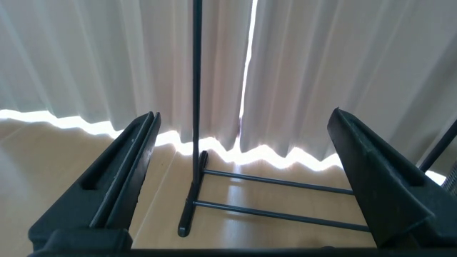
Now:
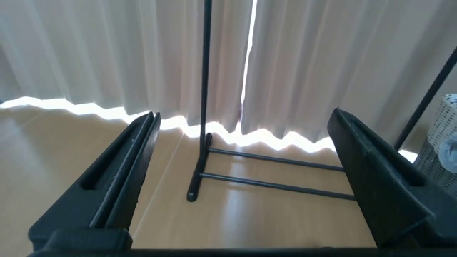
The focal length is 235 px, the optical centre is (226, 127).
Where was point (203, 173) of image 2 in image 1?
[197, 201]
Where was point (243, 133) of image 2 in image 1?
[242, 150]
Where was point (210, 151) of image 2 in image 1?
[205, 173]
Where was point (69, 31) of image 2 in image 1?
[46, 39]
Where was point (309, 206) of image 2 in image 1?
[317, 241]
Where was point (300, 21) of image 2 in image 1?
[308, 27]
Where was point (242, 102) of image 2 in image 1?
[241, 115]
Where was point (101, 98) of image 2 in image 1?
[85, 112]
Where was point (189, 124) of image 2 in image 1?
[182, 140]
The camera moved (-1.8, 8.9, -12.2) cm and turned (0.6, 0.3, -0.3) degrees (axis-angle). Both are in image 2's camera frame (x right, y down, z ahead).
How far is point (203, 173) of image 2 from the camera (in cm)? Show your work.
Same point in image 1: (197, 201)
Lens distortion: small
With the camera's turn undone = (197, 201) rotated by (-0.6, -0.3, 0.3) degrees = (195, 204)
Parallax in y = 204 - 173 = 31 px
Pixels from centre = 204 - 127 = 77 px
Depth = (focal length * move down - pixels from centre * move ahead) / parallax = (235 * 8.9 - 77 * (-12.2)) / 31 = (2091.5 - (-939.4)) / 31 = 3030.9 / 31 = 97.8 cm
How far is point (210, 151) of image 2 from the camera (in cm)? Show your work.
Same point in image 1: (205, 173)
Lens distortion: small
With the camera's turn undone = (205, 173) rotated by (-0.6, -0.3, 0.3) degrees = (203, 175)
Parallax in y = 175 - 151 = 24 px
Pixels from centre = 175 - 127 = 48 px
Depth = (focal length * move down - pixels from centre * move ahead) / parallax = (235 * 8.9 - 48 * (-12.2)) / 24 = (2091.5 - (-585.6)) / 24 = 2677.1 / 24 = 111.5 cm
